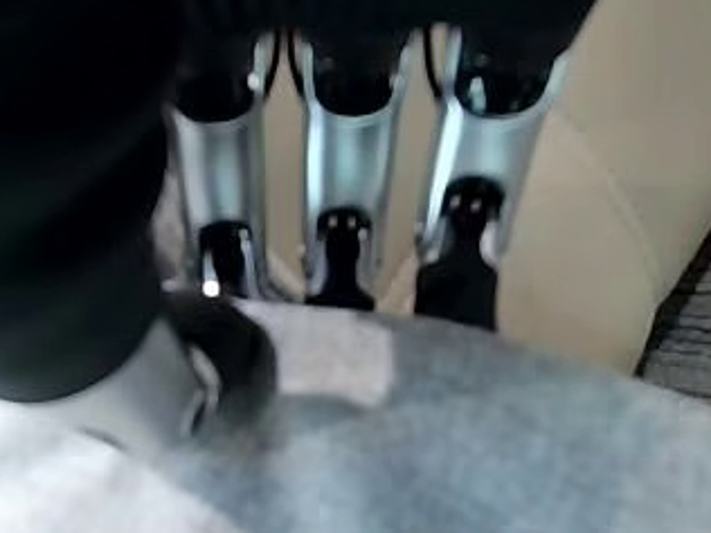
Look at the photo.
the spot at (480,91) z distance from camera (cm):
12.1
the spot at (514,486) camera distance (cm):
10.7
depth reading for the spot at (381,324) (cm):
13.0
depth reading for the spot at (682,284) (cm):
50.0
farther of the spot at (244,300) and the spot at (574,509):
spot at (244,300)
